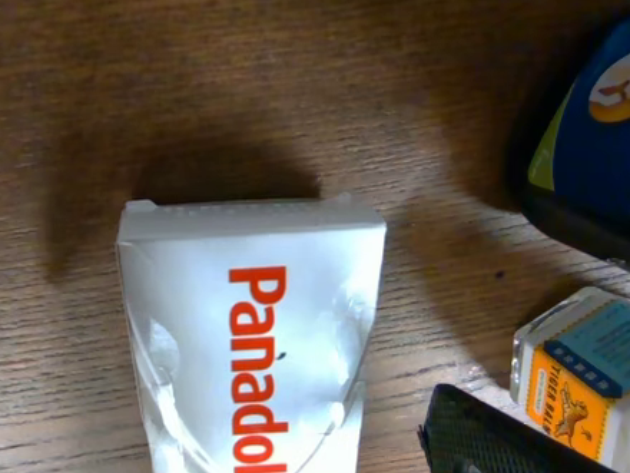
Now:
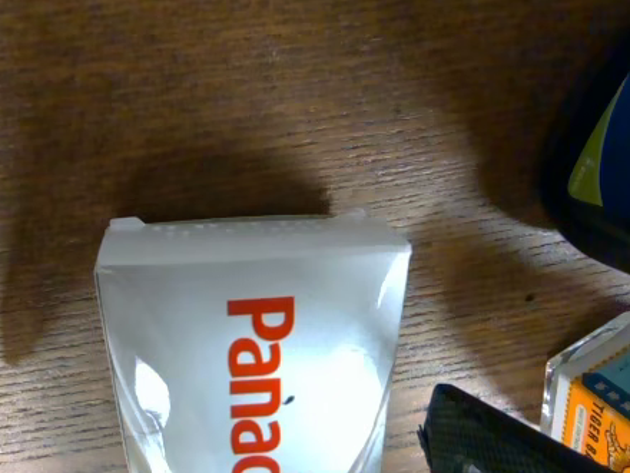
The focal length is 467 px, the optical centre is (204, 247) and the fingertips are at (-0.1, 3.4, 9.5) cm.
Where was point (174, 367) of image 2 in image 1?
[183, 326]
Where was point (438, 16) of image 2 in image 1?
[416, 23]
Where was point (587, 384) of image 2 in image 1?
[548, 350]
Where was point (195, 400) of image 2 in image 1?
[201, 355]
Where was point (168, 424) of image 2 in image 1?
[177, 376]
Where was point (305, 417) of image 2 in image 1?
[295, 372]
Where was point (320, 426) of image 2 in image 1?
[308, 380]
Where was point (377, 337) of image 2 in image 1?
[358, 303]
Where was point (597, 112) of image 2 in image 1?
[553, 109]
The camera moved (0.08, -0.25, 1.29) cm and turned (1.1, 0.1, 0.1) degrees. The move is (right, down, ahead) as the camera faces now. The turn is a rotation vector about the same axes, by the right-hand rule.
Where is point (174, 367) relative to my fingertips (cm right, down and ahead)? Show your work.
Match in image 1: (183, 326)
Lens distortion: small
Without the rotation = (183, 326) rotated by (-1.1, -0.1, -0.1) degrees = (182, 335)
Disparity in y = 335 - 367 = -32 px
Pixels from centre = 335 - 247 = 88 px
Depth = (focal length * move down - pixels from centre * move ahead) / disparity = (467 * (-0.25) - 88 * 1.29) / (-32) = (-116.75 - 113.52) / (-32) = -230.27 / (-32) = 7.2 cm
Right of the camera = (x - centre x) * depth / focal length = (174 - 204) * 7.2 / 467 = -0.5 cm
Down from the camera = (y - centre y) * depth / focal length = (367 - 247) * 7.2 / 467 = 1.9 cm
Offset = (right, down, depth) - fingertips = (-0.5, 1.9, 7.2) - (-0.1, 3.4, 9.5) = (-0.4, -1.5, -2.3) cm
Between the fingers? no
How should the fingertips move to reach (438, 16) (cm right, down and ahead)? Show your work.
Match in image 1: (416, 23)
Lens distortion: small
Without the rotation = (416, 23) rotated by (-1.1, -0.1, -0.1) degrees = (413, 34)
Disparity in x = 413 - 438 = -25 px
Pixels from centre = 413 - 204 = 209 px
Depth = (focal length * move right - pixels from centre * move ahead) / disparity = (467 * 0.08 - 209 * 1.29) / (-25) = (37.36 - 269.61) / (-25) = -232.25 / (-25) = 9.3 cm
Right of the camera = (x - centre x) * depth / focal length = (438 - 204) * 9.3 / 467 = 4.7 cm
Down from the camera = (y - centre y) * depth / focal length = (16 - 247) * 9.3 / 467 = -4.6 cm
Offset = (right, down, depth) - fingertips = (4.7, -4.6, 9.3) - (-0.1, 3.4, 9.5) = (4.8, -8.0, -0.2) cm
Between the fingers? no
